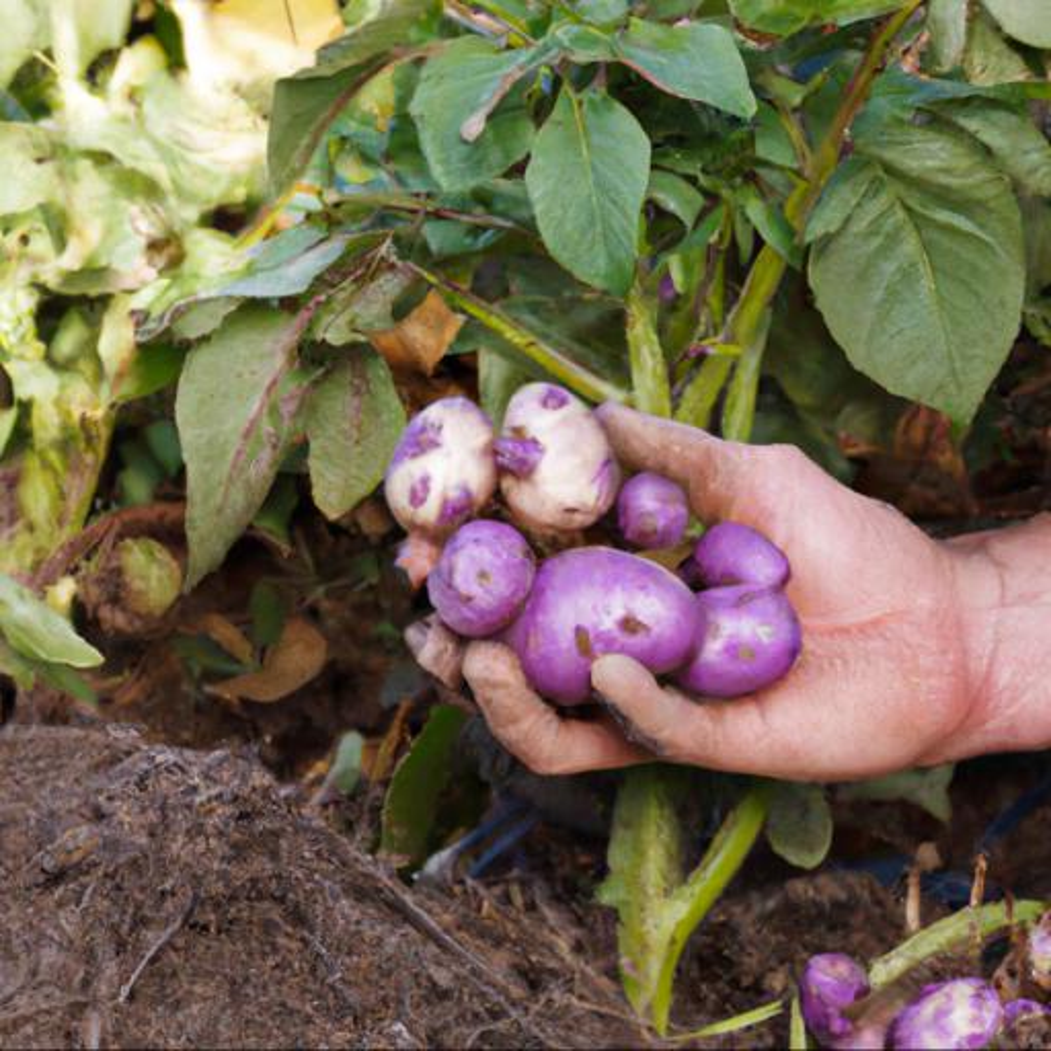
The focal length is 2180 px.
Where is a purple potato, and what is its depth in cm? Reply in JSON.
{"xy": [600, 618], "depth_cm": 57.4}
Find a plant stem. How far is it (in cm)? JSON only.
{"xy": [707, 889], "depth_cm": 63.9}
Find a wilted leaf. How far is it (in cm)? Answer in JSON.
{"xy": [237, 425], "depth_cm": 64.8}
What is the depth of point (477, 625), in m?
0.581
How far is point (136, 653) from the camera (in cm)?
77.6
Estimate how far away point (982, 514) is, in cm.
75.9
